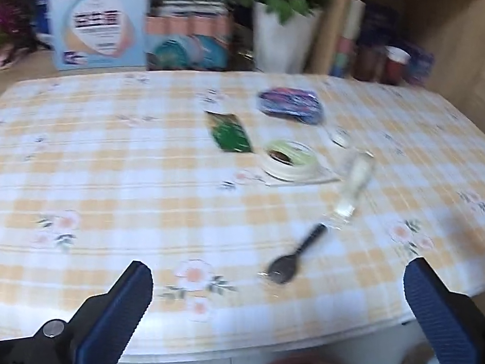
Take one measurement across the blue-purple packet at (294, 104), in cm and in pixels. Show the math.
Real span ≈ 12.4 cm
Edges: (257, 98), (323, 110)
Span in the image = √((323 - 257)² + (110 - 98)²) = 67 px
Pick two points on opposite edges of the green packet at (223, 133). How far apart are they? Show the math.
Real span ≈ 5.3 cm
Edges: (212, 137), (243, 127)
Span in the image = √((243 - 212)² + (137 - 127)²) = 33 px
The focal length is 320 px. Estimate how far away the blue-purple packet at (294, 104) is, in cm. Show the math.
Distance = focal length × real span / span in the image = 320 × 12.4 / 67 = 59.2 cm
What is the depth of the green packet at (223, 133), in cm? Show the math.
Distance = focal length × real span / span in the image = 320 × 5.3 / 33 = 51.4 cm
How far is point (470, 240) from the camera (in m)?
0.41
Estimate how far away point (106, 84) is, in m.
0.59
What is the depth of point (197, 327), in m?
0.27
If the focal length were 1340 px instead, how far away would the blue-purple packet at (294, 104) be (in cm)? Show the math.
Distance = focal length × real span / span in the image = 1340 × 12.4 / 67 = 248.0 cm
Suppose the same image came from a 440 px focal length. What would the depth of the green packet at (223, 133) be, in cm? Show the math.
Distance = focal length × real span / span in the image = 440 × 5.3 / 33 = 70.7 cm
